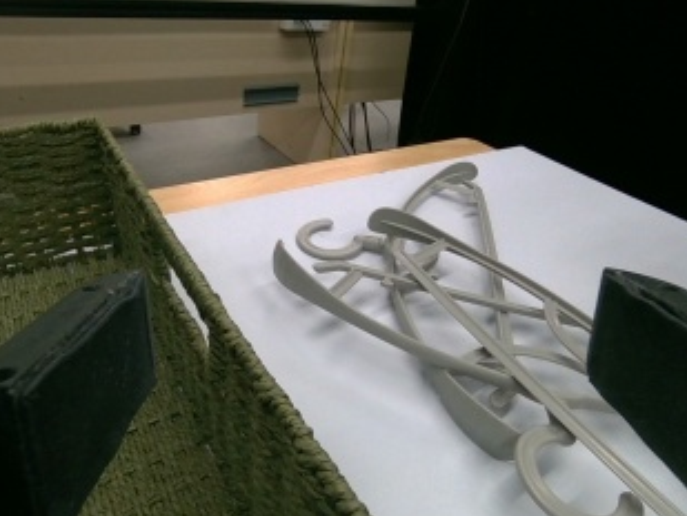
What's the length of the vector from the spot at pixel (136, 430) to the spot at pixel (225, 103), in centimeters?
145.3 cm

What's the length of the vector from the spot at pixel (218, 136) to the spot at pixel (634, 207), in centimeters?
188.2 cm

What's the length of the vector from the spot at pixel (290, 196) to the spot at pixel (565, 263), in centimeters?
29.2 cm

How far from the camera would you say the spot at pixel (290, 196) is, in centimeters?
52.9 cm

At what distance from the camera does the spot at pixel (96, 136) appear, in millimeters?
341 mm

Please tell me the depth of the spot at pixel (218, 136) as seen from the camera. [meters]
2.178 m

